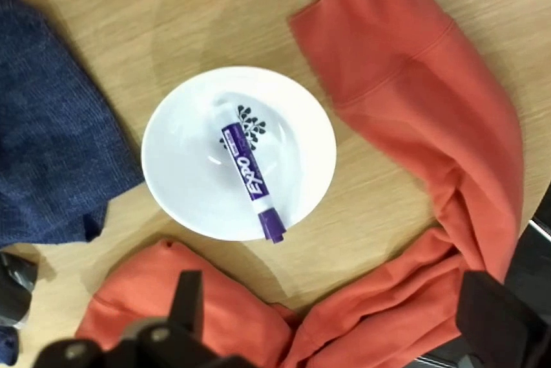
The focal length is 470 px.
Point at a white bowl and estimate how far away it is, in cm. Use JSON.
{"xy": [192, 175], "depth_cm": 41.1}
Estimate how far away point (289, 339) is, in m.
0.56
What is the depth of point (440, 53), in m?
0.35
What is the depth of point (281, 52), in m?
0.37
